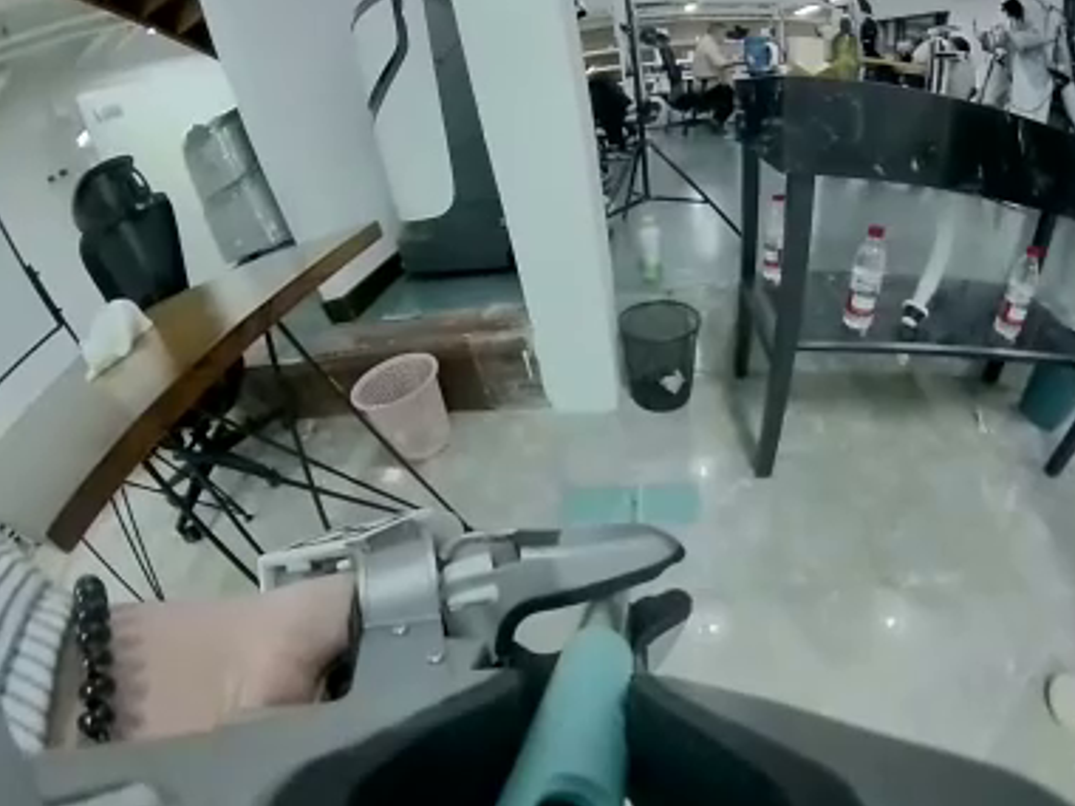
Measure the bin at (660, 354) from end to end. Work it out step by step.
Actual size ≈ 33.3 cm
Edges: (660, 298), (660, 411)
Size in pixels = 411 − 298 = 113 px
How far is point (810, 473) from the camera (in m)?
1.013
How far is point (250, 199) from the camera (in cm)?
182.8
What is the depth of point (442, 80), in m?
0.997
